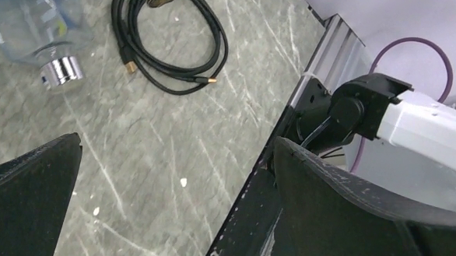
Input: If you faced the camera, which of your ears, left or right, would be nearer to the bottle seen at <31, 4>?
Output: Right
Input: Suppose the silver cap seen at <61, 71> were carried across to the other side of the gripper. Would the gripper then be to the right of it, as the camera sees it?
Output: No
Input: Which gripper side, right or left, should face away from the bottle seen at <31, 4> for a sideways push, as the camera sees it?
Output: Right
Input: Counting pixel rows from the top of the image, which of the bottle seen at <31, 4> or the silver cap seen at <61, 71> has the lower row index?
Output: The bottle
